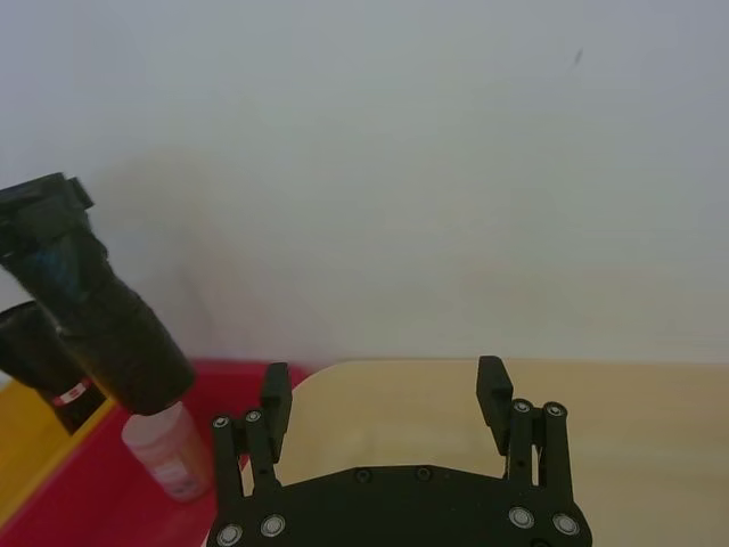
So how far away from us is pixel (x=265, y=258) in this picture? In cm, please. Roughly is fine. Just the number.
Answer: 36
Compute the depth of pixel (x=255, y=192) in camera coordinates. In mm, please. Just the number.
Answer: 325
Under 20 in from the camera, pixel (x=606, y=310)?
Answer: yes
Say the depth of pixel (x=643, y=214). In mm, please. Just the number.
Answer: 245
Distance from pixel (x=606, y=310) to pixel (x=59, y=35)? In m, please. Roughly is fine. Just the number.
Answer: 0.41
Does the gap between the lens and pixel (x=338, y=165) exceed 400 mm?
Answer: no
